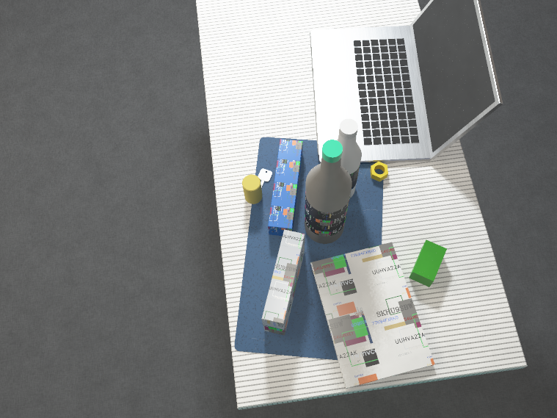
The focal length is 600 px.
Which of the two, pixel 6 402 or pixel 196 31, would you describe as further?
pixel 196 31

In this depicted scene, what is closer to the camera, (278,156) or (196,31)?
(278,156)

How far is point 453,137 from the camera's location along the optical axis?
112.5 cm

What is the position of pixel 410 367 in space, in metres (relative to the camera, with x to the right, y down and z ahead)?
(0.227, 0.273, 1.027)

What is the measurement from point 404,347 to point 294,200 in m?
0.33

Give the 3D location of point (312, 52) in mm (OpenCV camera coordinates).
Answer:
(75, -342, 1300)

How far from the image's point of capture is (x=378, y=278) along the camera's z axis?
109.3 cm

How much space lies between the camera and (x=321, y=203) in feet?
3.17

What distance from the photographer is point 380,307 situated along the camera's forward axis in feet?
3.51

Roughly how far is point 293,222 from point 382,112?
305 millimetres

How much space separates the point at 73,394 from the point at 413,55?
135.9 cm

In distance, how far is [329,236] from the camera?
109.9 centimetres

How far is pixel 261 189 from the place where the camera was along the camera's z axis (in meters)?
1.15

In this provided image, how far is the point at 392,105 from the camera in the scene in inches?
48.76

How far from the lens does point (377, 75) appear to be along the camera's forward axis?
1271 millimetres

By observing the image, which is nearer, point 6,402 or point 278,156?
point 278,156

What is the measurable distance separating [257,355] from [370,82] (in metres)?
0.61
